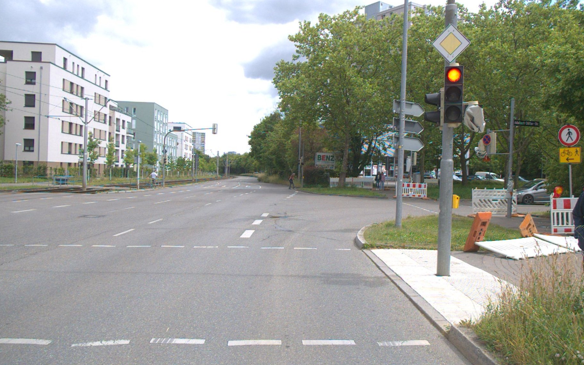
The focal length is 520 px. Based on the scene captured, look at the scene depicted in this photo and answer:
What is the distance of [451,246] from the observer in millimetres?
10965

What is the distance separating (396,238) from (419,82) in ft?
110

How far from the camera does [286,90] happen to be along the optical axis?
1609 inches

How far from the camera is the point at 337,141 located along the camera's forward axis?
49.7 m

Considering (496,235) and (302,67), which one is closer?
(496,235)

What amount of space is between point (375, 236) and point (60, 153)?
71877 millimetres

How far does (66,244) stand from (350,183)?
130ft

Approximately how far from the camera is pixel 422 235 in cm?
1232

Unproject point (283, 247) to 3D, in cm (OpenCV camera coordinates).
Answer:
(-18, 132, 1112)

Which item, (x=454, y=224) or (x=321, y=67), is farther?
(x=321, y=67)

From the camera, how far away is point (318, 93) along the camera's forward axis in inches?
1895

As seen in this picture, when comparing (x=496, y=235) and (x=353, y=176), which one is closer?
(x=496, y=235)

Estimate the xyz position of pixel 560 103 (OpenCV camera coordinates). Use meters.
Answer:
(8.85, -2.48, 16.92)

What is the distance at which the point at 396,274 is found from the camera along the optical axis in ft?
26.5

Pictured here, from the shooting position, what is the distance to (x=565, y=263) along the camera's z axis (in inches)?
181

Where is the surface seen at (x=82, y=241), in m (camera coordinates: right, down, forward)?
(-4.64, 1.24, 11.64)

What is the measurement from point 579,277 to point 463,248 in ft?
21.4

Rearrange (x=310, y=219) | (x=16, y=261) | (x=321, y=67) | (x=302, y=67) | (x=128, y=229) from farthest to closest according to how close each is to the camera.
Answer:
1. (x=321, y=67)
2. (x=302, y=67)
3. (x=310, y=219)
4. (x=128, y=229)
5. (x=16, y=261)

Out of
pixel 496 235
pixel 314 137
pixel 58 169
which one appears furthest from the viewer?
pixel 58 169

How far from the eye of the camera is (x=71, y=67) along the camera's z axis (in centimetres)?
7787

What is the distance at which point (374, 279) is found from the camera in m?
7.84

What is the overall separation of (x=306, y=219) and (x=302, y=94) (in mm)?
25131

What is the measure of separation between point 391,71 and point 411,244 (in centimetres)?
3470
